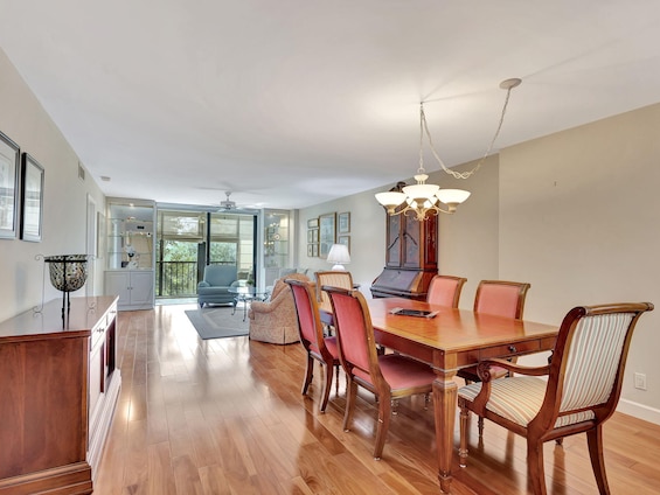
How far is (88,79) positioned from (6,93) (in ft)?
1.43

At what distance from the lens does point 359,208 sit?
6.39 m

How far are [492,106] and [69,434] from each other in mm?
3322

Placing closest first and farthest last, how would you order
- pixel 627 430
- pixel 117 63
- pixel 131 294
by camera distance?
1. pixel 117 63
2. pixel 627 430
3. pixel 131 294

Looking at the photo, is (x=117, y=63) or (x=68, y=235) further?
(x=68, y=235)

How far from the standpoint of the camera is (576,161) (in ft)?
10.1

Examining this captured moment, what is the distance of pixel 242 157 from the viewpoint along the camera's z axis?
4.18 m

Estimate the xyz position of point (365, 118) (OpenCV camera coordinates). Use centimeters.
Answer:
(29, -106, 294)

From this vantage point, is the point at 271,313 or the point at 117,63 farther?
the point at 271,313

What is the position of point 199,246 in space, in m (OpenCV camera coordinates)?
(-3.27, -0.02, 9.05)

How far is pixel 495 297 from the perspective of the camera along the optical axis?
9.54 ft

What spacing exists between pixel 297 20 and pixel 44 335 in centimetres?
196

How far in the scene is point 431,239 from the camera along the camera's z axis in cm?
462

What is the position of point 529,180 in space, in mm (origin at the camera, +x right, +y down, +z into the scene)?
(1958, -659, 3480)

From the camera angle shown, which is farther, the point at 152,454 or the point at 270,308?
the point at 270,308

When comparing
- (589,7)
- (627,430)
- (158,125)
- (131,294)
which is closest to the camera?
(589,7)

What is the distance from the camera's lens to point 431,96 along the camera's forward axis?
8.22 feet

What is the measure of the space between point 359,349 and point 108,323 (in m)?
1.84

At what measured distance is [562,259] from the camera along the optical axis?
3206 mm

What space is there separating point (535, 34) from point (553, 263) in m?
2.18

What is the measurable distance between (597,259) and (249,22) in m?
3.12

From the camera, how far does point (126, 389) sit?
10.4 ft

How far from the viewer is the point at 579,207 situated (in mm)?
3070
